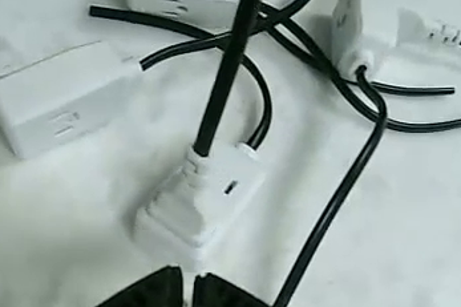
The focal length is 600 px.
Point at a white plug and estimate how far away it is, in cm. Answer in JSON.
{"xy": [193, 209], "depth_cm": 20.5}
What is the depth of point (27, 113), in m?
0.215
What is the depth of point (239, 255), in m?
0.230
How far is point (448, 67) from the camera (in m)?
0.303
